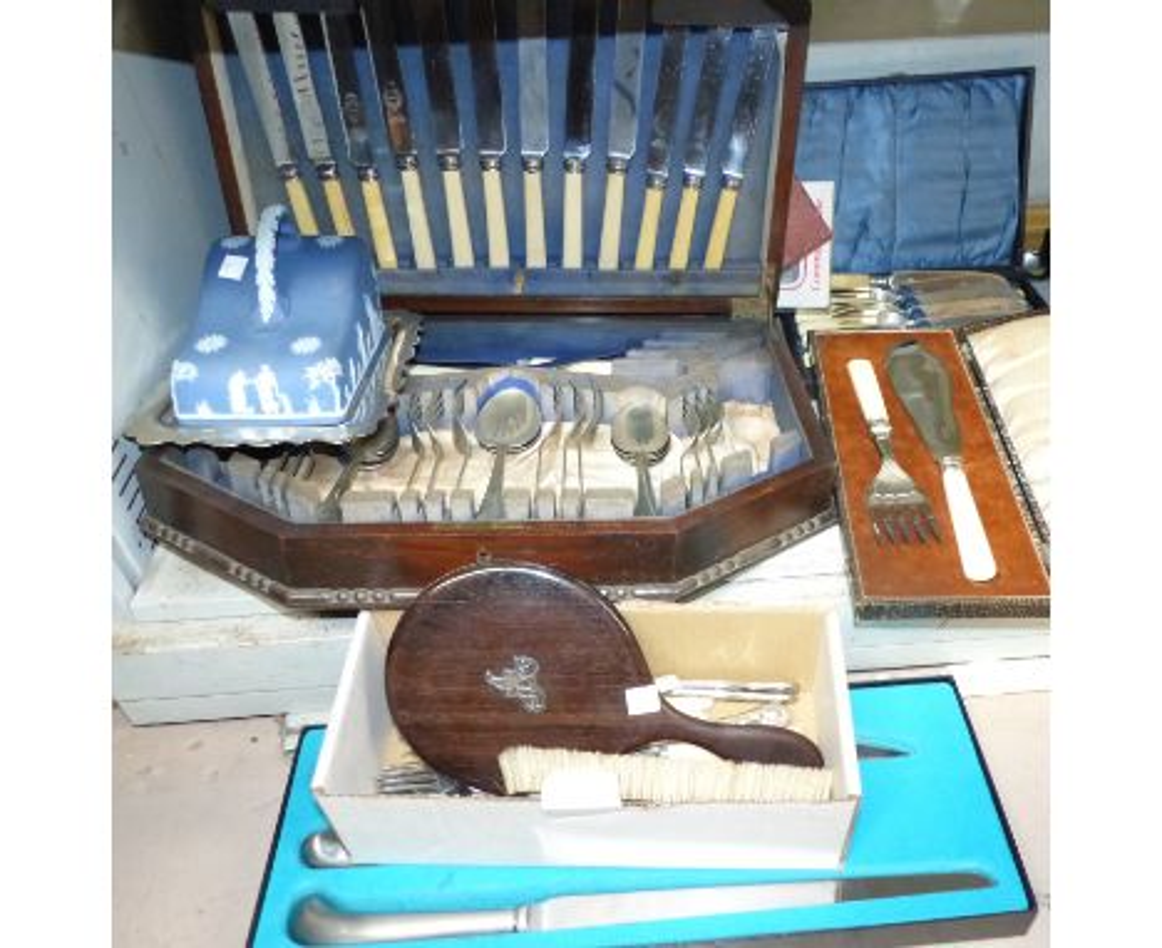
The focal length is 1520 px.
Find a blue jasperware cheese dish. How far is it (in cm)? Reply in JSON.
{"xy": [281, 338], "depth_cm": 112.0}
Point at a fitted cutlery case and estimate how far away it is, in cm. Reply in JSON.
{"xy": [981, 457], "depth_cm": 123.2}
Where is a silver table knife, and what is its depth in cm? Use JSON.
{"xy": [358, 135], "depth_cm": 125.6}
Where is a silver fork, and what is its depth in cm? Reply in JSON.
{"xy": [892, 480], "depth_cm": 119.8}
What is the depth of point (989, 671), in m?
1.171
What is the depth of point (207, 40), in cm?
119.2
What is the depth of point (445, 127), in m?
1.250
